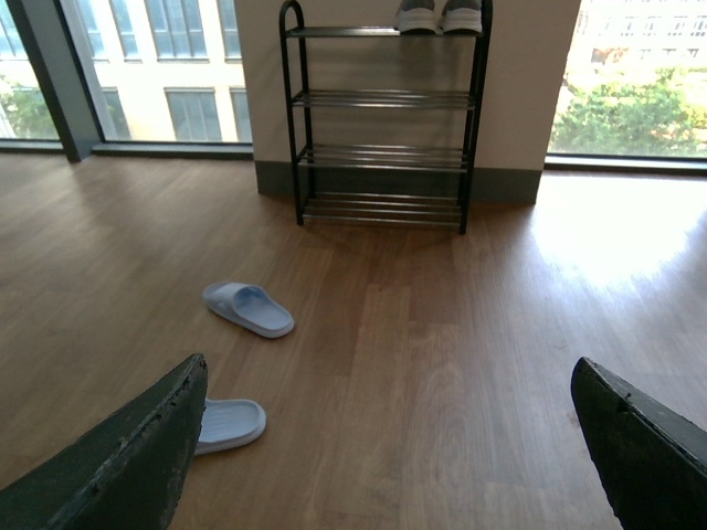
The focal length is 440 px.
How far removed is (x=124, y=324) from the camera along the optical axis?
95.2 centimetres

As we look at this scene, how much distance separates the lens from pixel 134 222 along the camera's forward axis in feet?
4.459

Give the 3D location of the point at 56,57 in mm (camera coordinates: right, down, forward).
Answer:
(-1083, -776, 1590)

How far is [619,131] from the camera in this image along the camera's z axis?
1.596 m

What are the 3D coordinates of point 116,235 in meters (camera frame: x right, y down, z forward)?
(-0.701, -0.102, 1.293)

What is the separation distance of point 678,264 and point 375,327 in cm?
84.2

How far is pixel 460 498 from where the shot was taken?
0.629 metres

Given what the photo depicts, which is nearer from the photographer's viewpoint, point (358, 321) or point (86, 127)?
point (358, 321)

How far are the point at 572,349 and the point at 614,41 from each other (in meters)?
1.180

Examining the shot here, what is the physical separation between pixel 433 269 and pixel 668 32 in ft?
3.839

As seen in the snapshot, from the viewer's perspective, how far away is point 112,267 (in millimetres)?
1143

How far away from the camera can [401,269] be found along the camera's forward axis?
3.687ft

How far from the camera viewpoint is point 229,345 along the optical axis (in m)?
0.890

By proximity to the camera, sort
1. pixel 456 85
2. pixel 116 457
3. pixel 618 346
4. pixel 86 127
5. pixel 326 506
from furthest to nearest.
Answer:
pixel 86 127, pixel 456 85, pixel 618 346, pixel 326 506, pixel 116 457

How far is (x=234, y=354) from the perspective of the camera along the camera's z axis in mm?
865

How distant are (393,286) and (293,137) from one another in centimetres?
56.1

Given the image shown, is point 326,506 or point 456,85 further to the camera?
point 456,85

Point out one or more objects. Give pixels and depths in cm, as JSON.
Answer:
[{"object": "sneakers", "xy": [419, 17], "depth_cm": 104.3}]
